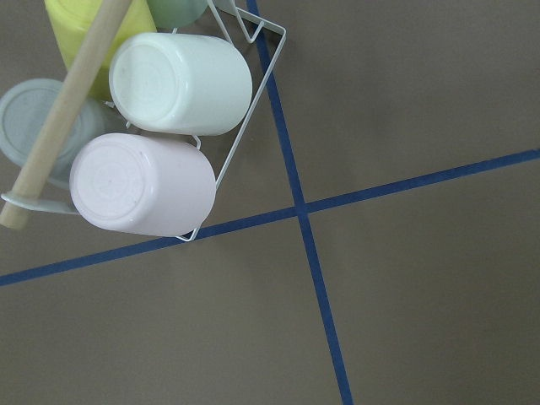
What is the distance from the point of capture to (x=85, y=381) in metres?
0.385

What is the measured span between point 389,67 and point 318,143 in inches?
4.07

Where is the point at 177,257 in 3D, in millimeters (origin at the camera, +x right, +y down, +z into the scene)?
(-92, 52, 388)

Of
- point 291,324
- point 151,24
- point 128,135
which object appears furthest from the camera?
point 291,324

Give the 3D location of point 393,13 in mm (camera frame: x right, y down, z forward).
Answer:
(123, -192, 393)

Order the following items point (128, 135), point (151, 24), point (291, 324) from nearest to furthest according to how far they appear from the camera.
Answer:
point (128, 135), point (151, 24), point (291, 324)

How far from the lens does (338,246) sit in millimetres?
383

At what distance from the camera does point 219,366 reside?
38.1cm

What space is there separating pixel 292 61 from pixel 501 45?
0.208 meters

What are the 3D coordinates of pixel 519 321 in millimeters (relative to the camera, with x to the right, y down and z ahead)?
(237, 111, 373)

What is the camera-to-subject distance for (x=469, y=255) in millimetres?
378

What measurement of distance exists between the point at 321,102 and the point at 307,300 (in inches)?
7.72

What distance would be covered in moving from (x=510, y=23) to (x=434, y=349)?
330 mm

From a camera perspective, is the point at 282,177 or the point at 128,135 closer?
the point at 128,135

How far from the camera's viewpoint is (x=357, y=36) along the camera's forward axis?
1.289ft

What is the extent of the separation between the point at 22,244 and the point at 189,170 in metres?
0.243

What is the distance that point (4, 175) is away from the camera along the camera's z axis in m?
0.400

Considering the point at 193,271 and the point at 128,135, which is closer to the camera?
the point at 128,135

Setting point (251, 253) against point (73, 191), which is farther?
point (251, 253)

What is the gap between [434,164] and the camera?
384 mm

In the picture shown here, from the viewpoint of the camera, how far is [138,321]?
1.268 feet

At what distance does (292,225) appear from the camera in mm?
386

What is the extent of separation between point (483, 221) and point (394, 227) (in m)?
0.086
